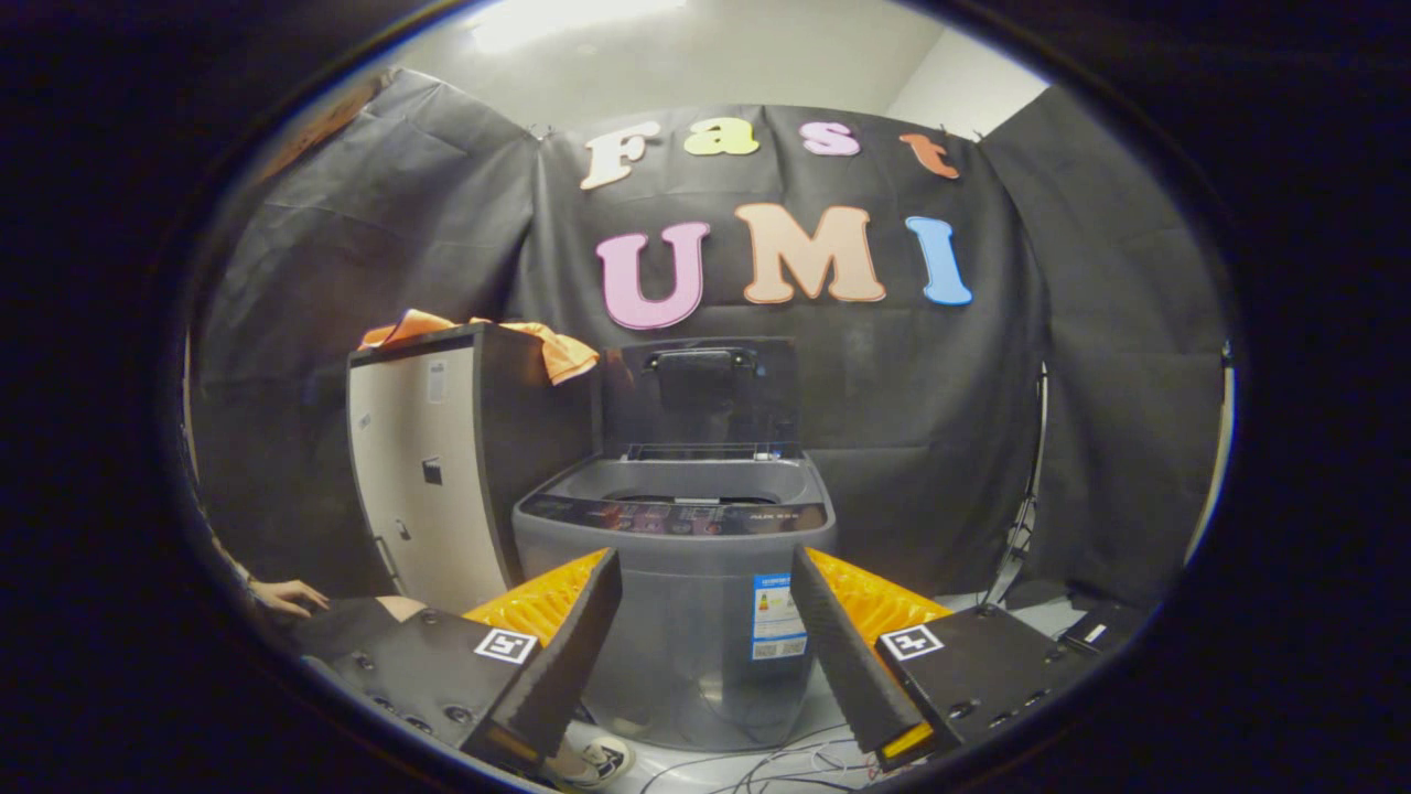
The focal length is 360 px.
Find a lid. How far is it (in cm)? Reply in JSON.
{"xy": [698, 393], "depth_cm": 60.6}
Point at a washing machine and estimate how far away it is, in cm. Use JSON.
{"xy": [722, 635], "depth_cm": 32.8}
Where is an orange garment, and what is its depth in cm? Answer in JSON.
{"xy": [570, 356], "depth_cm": 51.9}
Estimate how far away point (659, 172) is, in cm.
77.9
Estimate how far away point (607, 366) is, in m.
0.64
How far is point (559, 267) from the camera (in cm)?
84.2
